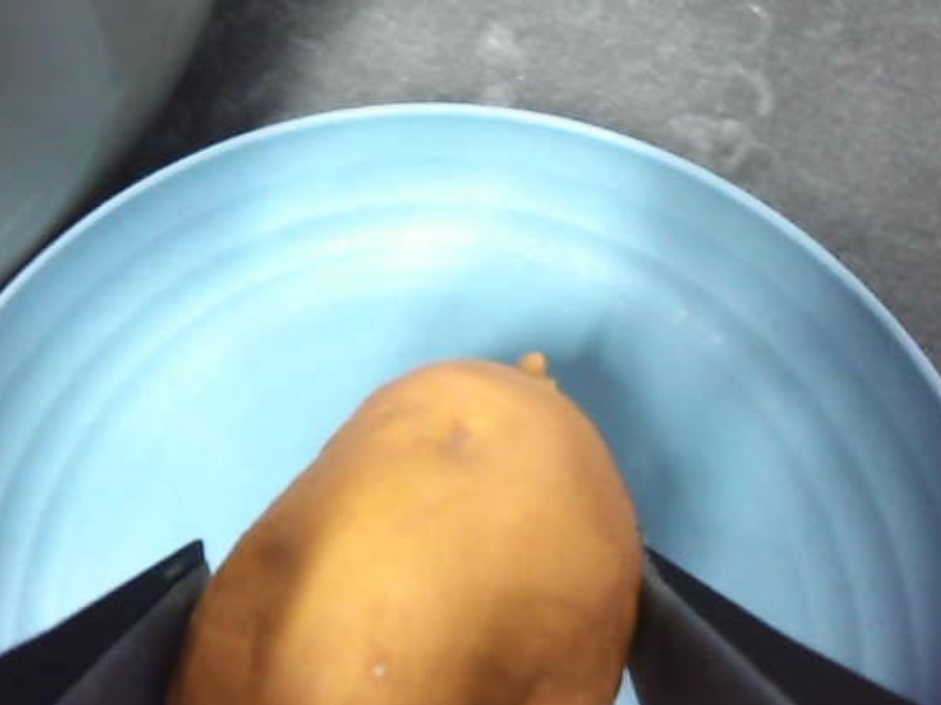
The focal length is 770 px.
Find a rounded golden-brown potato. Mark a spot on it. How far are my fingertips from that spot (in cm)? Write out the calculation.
Where the fingertips would meet: pixel (411, 561), depth ≈ 13.4 cm
Rounded golden-brown potato: pixel (426, 602), depth ≈ 8.6 cm
Forward = object depth - fingertip depth = 8.6 - 13.4 = -4.8 cm
Right of the fingertips ≈ 0.2 cm
Down from the fingertips ≈ -0.5 cm
Straight-line distance = √(forward² + right² + down²) = √((-4.8)² + 0.2² + (-0.5)²) = 4.8 cm
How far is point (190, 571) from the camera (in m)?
0.12
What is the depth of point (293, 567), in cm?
9.2
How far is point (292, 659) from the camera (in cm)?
8.5
